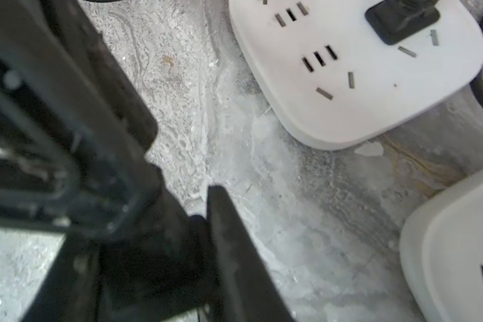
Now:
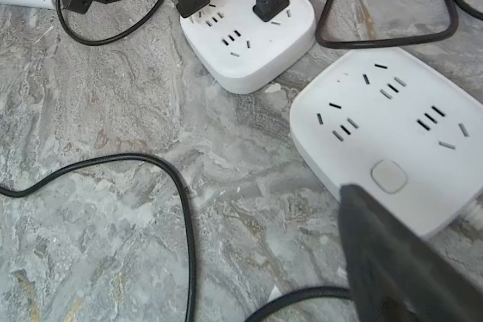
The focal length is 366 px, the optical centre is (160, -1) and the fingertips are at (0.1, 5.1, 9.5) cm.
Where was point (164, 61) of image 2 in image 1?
[190, 51]
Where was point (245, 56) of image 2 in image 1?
[345, 103]
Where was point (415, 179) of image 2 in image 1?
out of view
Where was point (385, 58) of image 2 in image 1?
out of view
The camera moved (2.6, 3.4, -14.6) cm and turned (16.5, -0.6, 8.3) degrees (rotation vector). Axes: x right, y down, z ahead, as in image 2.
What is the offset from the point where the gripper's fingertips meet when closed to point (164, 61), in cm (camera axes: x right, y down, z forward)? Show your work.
Match in image 1: (190, 51)
Lens distortion: small
Without the rotation = (190, 51) rotated by (-16.5, 0.6, -8.3) degrees = (213, 160)
Shift in y = 160 - 61 = 99 px
Pixels from centre = 160 - (-1) = 161 px
Depth = (focal length * move down - pixels from centre * move ahead) / shift = (366 * 3.4 - 161 * (-14.6)) / 99 = (1244.4 - (-2350.6)) / 99 = 3595 / 99 = 36.3 cm
Right of the camera ~ 0.4 cm
Down from the camera ~ 5.7 cm
From the fingertips = (right, down, depth) - fingertips = (0.4, 5.7, 36.3) - (0.1, 5.1, 9.5) = (0.3, 0.6, 26.8) cm
Would the fingertips close on that exact spot? no
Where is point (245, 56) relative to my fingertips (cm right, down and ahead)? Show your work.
Match in image 1: (345, 103)
Lens distortion: small
Without the rotation = (345, 103) rotated by (-16.5, 0.6, -8.3) degrees = (397, 197)
Shift in x = 397 - 245 = 152 px
Pixels from centre = 397 - 160 = 237 px
Depth = (focal length * move right - pixels from centre * move ahead) / shift = (366 * 2.6 - 237 * (-14.6)) / 152 = (951.6 - (-3460.2)) / 152 = 4411.8 / 152 = 29.0 cm
Right of the camera ~ 6.8 cm
Down from the camera ~ 4.2 cm
From the fingertips = (right, down, depth) - fingertips = (6.8, 4.2, 29.0) - (0.1, 5.1, 9.5) = (6.7, -0.9, 19.5) cm
Would the fingertips close on that exact spot? no
